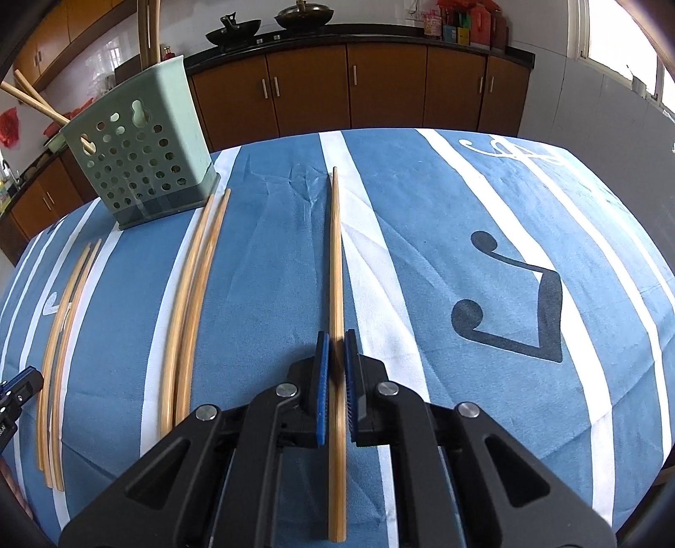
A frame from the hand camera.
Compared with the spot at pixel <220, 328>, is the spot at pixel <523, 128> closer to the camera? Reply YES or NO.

NO

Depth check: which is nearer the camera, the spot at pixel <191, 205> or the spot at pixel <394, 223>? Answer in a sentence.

That's the spot at pixel <394, 223>.

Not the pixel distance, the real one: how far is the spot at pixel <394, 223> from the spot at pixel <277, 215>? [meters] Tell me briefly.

About 0.092 metres, straight-line.

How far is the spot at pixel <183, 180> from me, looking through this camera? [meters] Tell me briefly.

Roughly 0.199 metres from the viewpoint.

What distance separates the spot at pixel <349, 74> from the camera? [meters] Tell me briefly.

Approximately 1.007 metres.

